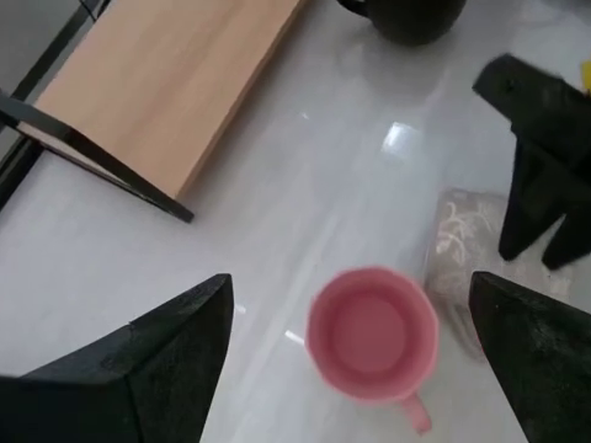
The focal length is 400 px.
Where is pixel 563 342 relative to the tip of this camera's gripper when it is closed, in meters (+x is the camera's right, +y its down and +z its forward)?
(0.033, 0.002, -0.039)

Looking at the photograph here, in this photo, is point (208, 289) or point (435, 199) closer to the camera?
point (208, 289)

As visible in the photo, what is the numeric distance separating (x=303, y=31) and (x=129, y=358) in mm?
463

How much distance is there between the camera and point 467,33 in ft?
1.400

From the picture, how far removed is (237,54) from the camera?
40.3cm

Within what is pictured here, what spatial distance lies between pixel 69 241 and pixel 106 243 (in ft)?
0.136

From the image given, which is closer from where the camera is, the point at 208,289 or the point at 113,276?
the point at 208,289

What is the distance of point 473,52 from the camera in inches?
16.49

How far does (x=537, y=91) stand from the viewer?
158 millimetres

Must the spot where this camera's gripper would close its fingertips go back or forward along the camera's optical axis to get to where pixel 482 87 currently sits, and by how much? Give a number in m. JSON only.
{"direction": "forward", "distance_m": 0.066}

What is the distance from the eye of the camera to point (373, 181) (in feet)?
1.291

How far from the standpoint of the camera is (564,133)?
168 mm

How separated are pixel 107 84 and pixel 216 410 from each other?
1.102 ft

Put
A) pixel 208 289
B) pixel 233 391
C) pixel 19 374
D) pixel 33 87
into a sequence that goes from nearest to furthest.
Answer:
1. pixel 208 289
2. pixel 233 391
3. pixel 19 374
4. pixel 33 87

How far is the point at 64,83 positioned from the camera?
1.393 ft

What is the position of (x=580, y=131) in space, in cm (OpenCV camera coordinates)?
(12.5, -4.0, 16.7)

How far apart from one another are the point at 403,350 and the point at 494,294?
0.224 m

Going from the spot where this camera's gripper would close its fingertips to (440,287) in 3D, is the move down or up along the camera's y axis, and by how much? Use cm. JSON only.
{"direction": "down", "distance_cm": 2.9}

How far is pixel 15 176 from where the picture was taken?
450 mm

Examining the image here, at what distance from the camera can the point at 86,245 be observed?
1.381 ft

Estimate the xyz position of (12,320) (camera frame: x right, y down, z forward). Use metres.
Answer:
(-0.281, 0.099, 0.409)

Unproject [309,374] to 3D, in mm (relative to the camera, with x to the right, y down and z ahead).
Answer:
(13, 135, 350)

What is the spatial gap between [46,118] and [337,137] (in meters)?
0.257

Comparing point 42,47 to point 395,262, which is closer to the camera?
point 395,262

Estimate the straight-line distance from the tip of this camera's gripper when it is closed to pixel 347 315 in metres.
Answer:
0.206

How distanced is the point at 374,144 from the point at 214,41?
19.5cm

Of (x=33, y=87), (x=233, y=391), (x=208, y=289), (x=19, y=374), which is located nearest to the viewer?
(x=208, y=289)
